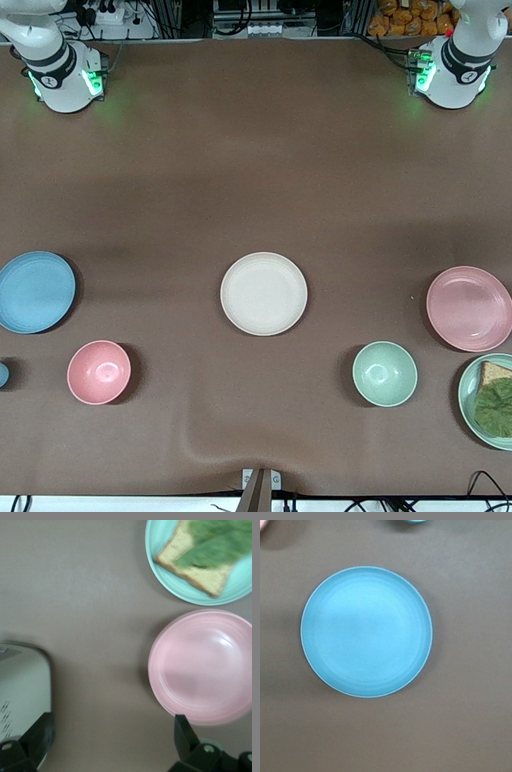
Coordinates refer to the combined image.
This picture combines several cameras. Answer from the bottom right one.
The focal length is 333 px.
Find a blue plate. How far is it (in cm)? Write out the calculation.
Location: (366, 631)
Edge pixels: (300, 632), (432, 632)
Size in pixels = 432 - 300 = 132 px
Real size ≈ 20.5 cm
Depth = focal length × real size / size in pixels = 333 × 20.5 / 132 = 51.7 cm
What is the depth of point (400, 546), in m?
0.49
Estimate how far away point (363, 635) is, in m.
0.53
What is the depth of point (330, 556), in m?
0.50
